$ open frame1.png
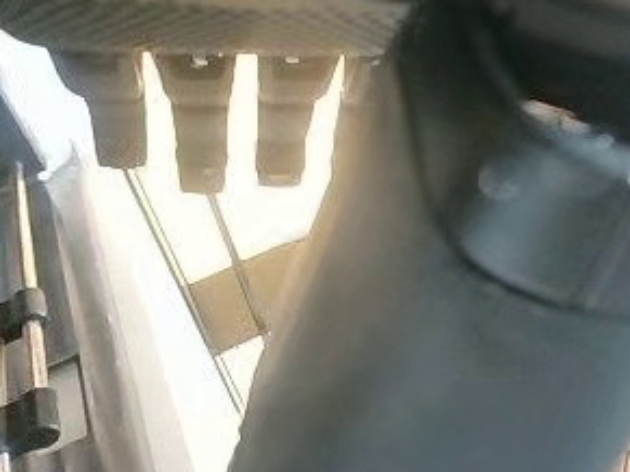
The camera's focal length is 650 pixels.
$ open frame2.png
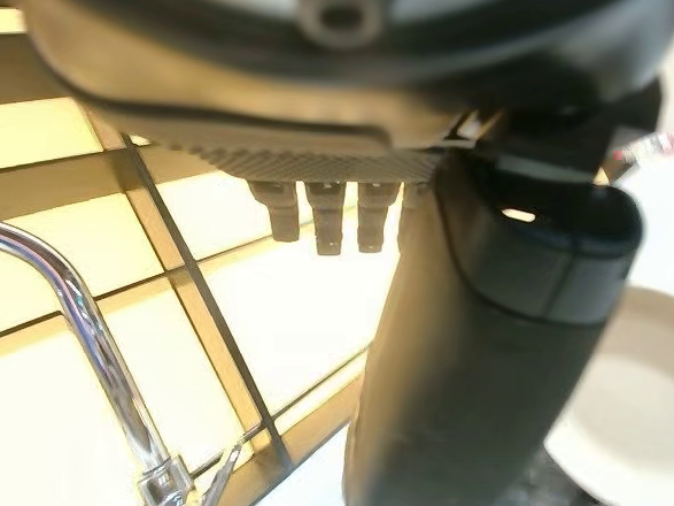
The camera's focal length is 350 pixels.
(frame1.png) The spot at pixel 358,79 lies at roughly 9 cm from the camera.
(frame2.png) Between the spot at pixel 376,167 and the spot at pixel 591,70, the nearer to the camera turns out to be the spot at pixel 591,70.
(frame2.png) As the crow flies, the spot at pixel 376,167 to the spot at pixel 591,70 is 4 cm.
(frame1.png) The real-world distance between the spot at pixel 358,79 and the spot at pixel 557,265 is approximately 5 cm.
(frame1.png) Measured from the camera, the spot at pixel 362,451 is 6 cm away.
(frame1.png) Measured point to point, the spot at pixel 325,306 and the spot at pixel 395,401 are 1 cm apart.
